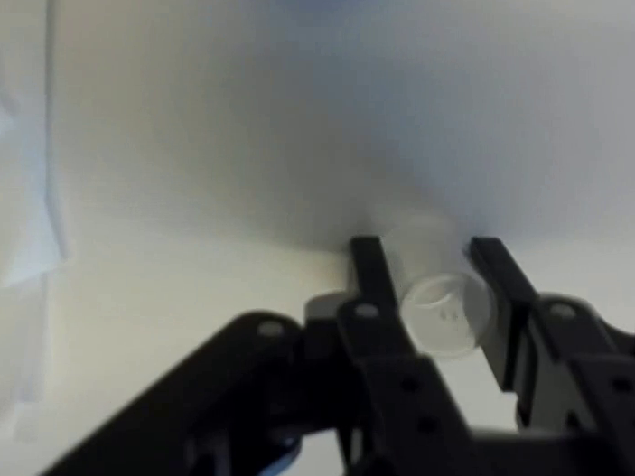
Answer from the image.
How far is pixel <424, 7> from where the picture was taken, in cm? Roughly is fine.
approximately 15 centimetres
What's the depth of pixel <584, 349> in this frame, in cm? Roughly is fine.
approximately 11 centimetres
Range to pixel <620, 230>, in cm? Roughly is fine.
approximately 18 centimetres
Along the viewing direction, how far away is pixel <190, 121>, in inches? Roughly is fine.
approximately 6 inches
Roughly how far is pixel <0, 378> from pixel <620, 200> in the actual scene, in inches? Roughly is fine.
approximately 7 inches
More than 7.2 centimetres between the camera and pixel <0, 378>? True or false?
true
